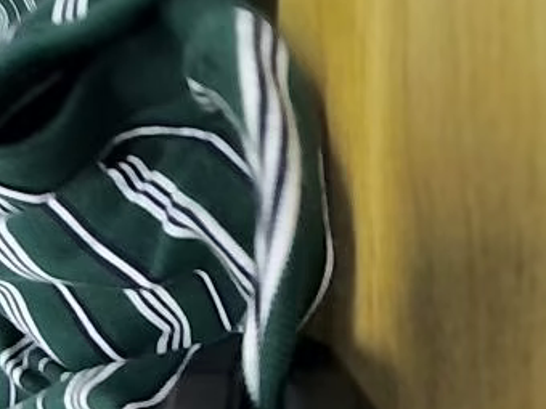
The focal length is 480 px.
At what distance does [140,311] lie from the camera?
111 millimetres

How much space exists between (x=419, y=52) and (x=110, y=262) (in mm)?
78

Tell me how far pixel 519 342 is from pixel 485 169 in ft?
0.086

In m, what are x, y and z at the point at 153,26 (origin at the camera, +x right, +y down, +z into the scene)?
(-0.025, -0.036, 0.108)

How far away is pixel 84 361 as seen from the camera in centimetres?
11.7

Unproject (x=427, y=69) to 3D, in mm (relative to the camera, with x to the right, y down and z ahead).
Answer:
(25, -22, 86)

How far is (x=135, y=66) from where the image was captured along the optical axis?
0.364 ft

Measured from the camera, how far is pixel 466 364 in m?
0.074

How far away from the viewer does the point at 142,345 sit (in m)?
0.111

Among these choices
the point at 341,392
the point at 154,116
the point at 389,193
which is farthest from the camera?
the point at 154,116

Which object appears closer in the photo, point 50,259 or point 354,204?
point 354,204

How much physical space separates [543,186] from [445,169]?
0.047 feet

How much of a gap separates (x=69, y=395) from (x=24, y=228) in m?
0.044

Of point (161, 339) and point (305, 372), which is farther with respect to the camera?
point (161, 339)

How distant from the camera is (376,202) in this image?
8.9cm

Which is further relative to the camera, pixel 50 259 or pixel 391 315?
pixel 50 259

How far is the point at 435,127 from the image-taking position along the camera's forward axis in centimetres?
8.3

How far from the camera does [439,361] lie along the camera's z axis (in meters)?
0.076

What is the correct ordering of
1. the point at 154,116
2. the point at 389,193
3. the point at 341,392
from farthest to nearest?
the point at 154,116, the point at 389,193, the point at 341,392

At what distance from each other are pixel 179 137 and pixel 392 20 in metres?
0.047

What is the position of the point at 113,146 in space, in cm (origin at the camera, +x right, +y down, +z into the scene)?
(-3.7, -1.3, 11.6)

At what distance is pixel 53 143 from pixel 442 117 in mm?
82

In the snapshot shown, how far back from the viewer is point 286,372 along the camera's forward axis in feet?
0.226
